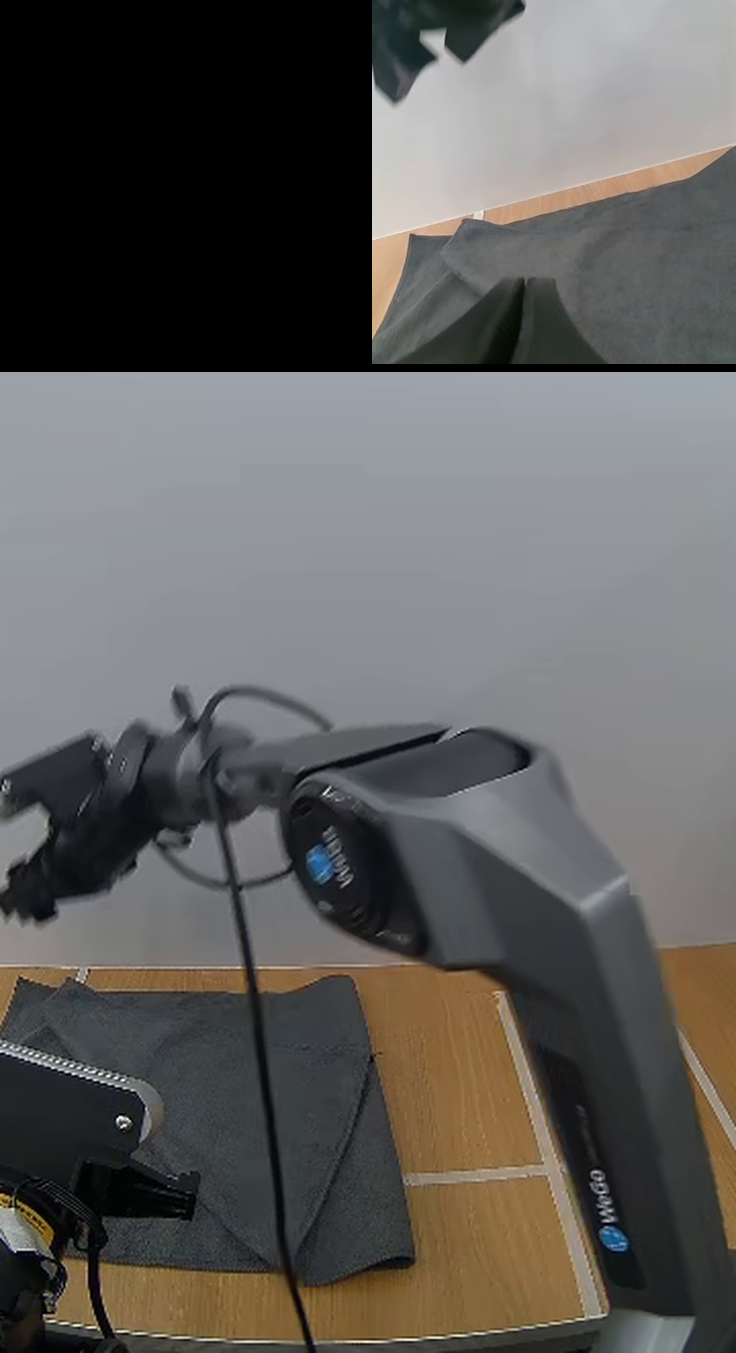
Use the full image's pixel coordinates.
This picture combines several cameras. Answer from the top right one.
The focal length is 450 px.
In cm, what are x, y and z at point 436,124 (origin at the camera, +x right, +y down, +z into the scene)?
(-12.0, -5.9, 46.6)

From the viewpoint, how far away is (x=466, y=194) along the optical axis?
1.661 ft

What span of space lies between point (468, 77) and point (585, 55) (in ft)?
0.386

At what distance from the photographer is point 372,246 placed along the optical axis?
0.518m

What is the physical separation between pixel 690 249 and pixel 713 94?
0.613 feet

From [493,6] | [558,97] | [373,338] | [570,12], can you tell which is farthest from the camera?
[558,97]

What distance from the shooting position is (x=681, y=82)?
1.456ft

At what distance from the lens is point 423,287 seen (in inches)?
16.15

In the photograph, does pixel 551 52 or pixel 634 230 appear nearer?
pixel 634 230

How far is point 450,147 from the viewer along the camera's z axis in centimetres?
47.9

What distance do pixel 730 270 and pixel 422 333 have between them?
24.2cm

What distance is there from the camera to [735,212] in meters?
0.365

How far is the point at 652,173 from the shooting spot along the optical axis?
18.71 inches

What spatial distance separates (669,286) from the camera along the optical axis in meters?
0.316

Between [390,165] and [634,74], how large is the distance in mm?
275

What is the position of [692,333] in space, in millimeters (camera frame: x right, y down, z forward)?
(87, 95, 274)

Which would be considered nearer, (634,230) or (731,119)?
(634,230)
